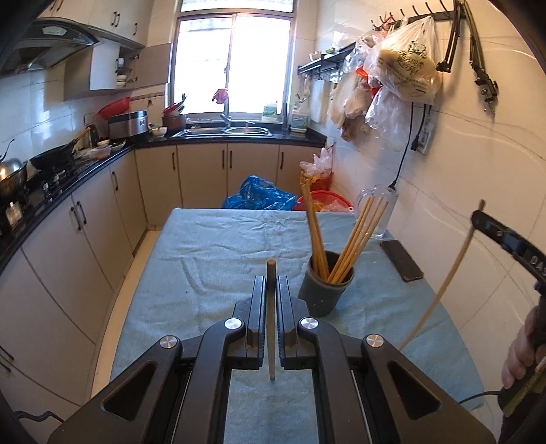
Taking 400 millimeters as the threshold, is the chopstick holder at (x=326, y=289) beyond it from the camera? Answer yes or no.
No.

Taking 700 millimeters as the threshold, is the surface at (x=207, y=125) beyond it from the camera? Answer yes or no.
Yes.

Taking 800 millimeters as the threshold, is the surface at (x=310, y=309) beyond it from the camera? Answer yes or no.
No.

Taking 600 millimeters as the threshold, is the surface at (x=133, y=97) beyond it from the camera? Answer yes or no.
Yes.

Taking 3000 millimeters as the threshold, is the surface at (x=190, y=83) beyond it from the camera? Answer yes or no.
No.

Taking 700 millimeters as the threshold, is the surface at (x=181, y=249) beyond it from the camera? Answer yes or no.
No.

